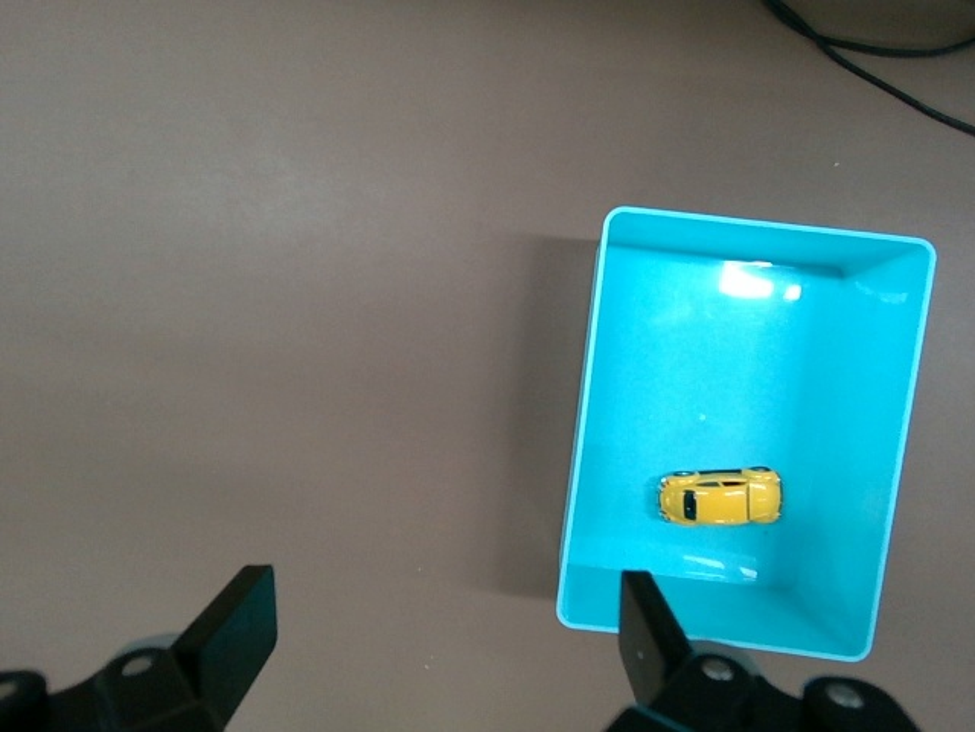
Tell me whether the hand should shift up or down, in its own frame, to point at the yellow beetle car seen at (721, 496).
Down

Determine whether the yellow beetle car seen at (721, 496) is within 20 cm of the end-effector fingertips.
No

